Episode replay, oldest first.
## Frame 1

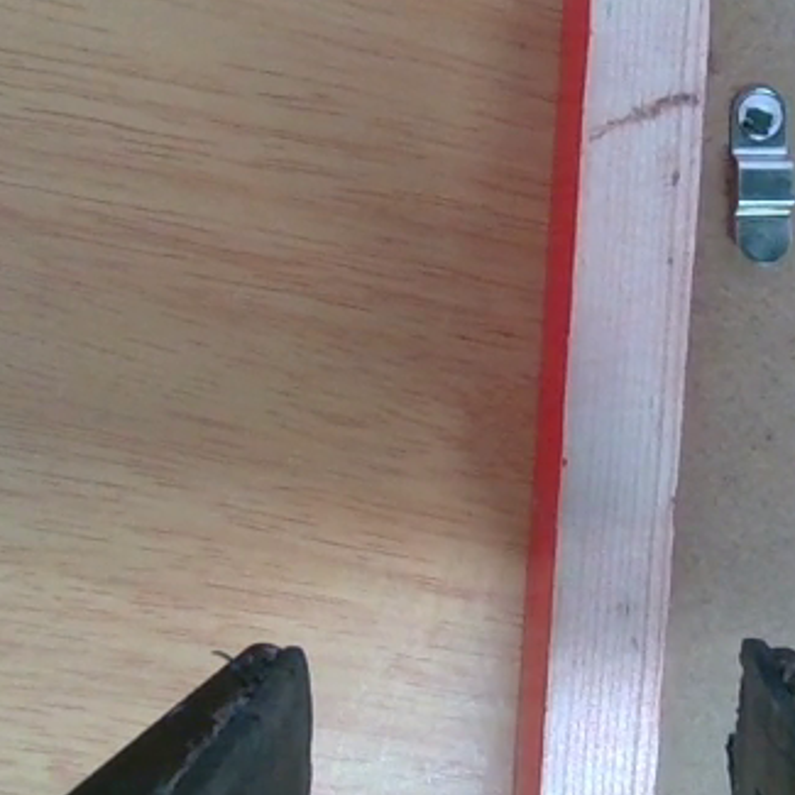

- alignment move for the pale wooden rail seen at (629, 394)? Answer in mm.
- Right: 13mm and up: 15mm
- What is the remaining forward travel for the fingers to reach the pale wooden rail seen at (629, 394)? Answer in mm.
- Roughly 37mm
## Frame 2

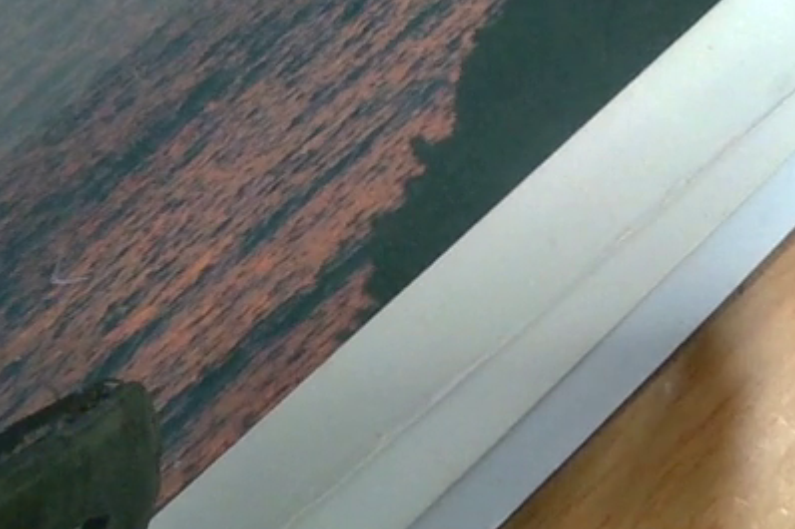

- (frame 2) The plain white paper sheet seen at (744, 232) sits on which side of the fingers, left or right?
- Right
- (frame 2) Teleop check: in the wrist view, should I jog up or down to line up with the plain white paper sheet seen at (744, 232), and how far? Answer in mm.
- Up: 4mm
